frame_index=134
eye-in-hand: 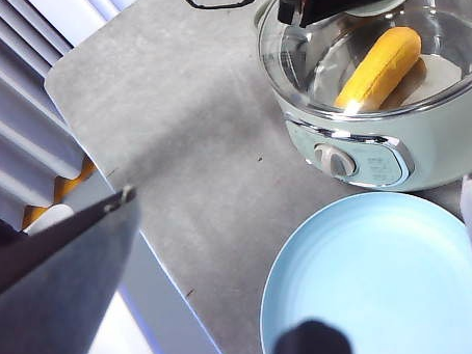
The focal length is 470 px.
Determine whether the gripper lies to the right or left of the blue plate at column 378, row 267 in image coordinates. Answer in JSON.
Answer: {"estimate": "left"}
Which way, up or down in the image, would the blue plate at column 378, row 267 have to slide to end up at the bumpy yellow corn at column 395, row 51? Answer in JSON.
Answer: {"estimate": "up"}
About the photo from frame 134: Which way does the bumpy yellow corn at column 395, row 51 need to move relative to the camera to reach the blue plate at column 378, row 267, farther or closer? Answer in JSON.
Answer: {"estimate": "closer"}
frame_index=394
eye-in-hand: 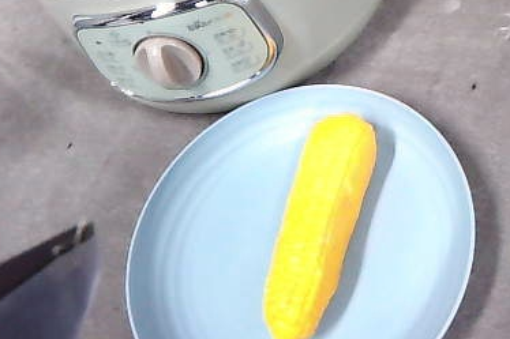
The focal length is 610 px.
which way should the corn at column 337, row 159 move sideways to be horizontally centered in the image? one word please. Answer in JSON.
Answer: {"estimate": "left"}
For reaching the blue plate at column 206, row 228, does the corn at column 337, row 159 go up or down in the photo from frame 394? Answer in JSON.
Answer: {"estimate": "down"}
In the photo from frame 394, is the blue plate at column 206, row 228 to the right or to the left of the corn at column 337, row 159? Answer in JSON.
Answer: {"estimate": "left"}
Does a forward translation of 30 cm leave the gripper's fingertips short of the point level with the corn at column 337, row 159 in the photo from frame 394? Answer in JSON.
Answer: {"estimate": false}
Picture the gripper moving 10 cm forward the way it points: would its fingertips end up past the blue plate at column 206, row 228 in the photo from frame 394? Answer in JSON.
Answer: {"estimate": false}
